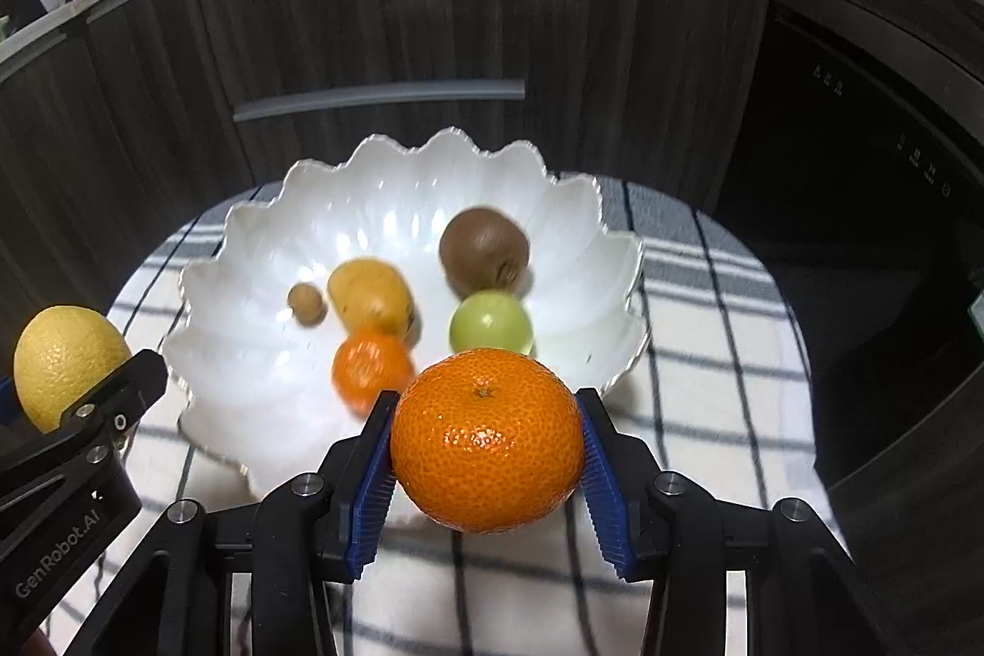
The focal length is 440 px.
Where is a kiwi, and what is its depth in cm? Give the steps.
Pixel: (482, 243)
Edge pixels: (439, 256), (528, 245)
Size in pixels = sqrt((528 - 439)^2 + (256 - 245)^2) = 90 px
Physical size: about 5.8 cm
Depth = focal length * physical size / size in pixels = 440 * 5.8 / 90 = 28.4 cm
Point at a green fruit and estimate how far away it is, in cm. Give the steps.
Pixel: (489, 320)
Edge pixels: (451, 320), (530, 322)
Size in pixels = sqrt((530 - 451)^2 + (322 - 320)^2) = 79 px
Physical size: about 4.3 cm
Depth = focal length * physical size / size in pixels = 440 * 4.3 / 79 = 23.9 cm
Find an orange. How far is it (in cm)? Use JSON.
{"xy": [486, 446], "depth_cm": 8.6}
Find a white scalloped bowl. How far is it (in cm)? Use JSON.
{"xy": [264, 410], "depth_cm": 23.5}
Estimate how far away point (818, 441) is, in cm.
21.3
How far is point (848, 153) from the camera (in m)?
0.391
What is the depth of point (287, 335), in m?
0.284
